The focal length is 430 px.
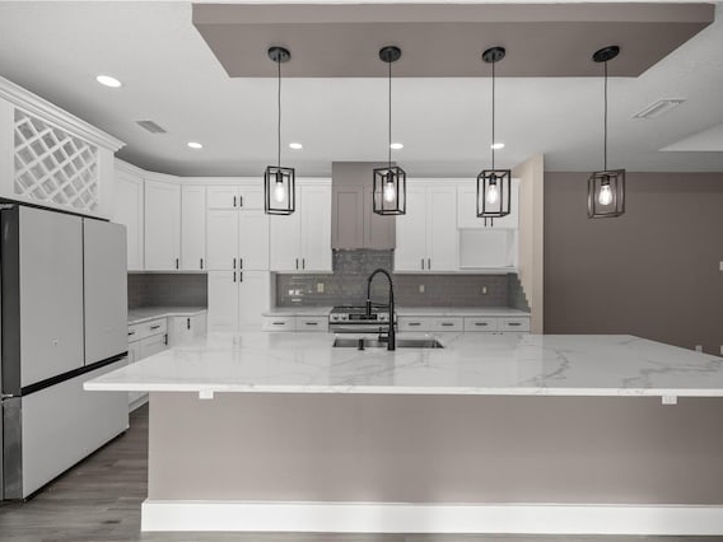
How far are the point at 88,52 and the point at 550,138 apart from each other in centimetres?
357

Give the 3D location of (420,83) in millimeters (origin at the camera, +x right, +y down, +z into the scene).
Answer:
(384, -1217, 2765)

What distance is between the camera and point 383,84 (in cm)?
278

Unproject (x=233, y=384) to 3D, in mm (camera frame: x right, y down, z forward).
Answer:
(-521, 464, 1738)

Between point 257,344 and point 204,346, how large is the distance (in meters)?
0.30

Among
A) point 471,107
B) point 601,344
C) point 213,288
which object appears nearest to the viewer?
point 601,344

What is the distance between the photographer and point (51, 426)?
263cm

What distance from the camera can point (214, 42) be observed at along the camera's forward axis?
2173 millimetres

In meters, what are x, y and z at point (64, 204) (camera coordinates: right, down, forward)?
(-2.09, -0.47, 3.00)

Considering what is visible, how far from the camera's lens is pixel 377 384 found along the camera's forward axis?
5.68 feet

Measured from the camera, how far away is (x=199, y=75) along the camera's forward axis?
2.65 m

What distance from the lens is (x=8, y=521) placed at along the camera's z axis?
229 cm

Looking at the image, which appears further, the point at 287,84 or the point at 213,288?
the point at 213,288

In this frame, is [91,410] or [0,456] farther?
[91,410]

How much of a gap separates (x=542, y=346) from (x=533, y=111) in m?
1.82

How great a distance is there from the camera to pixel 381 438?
2203 mm

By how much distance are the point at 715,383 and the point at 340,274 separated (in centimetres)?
397

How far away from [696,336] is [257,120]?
570cm

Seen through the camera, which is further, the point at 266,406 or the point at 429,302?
the point at 429,302

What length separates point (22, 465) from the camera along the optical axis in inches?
95.6

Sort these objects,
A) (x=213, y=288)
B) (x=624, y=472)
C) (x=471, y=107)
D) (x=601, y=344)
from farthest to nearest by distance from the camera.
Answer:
(x=213, y=288), (x=471, y=107), (x=601, y=344), (x=624, y=472)

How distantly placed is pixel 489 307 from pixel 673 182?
275 centimetres

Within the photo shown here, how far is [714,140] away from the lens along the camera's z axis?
4.26 m
